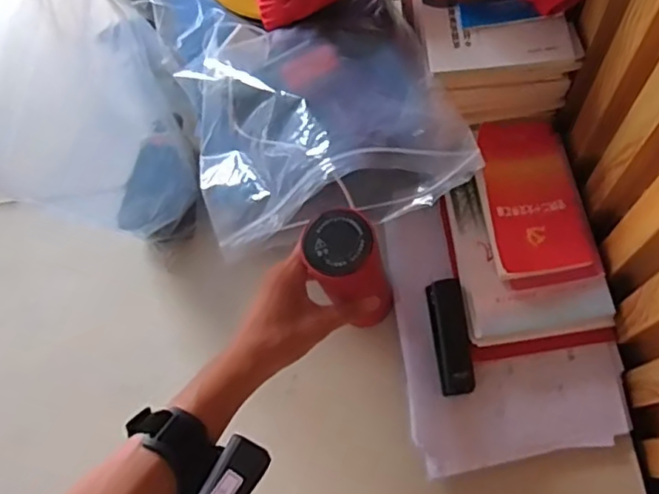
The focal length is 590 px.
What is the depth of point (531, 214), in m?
0.636
